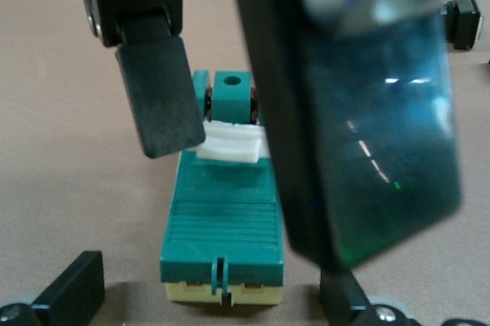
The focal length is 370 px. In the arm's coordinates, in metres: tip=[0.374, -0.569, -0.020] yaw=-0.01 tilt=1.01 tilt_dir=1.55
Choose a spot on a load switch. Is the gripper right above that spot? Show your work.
Load switch: pixel (223, 220)
Spot straight below the gripper: (211, 273)
Error right in the picture: about 0.006 m
Error up in the picture: about -0.002 m
Picture right, in the arm's axes = (cos(yaw), sin(yaw)) = (cos(-0.01), sin(-0.01)) = (1.000, -0.010)
Picture up, in the arm's axes = (-sin(yaw), cos(yaw)) = (0.010, 1.000)
Move = error right * picture right + error up * picture up = 0.006 * (1.000, -0.010) + (-0.002) * (0.010, 1.000) = (0.006, -0.002) m
New position = tip + move = (0.374, -0.569) + (0.006, -0.002) = (0.380, -0.571) m
Distance to move = sqrt(0.006^2 + (-0.002)^2) = 0.006 m
Lined up (within 0.02 m)? 0.006 < 0.02, so yes
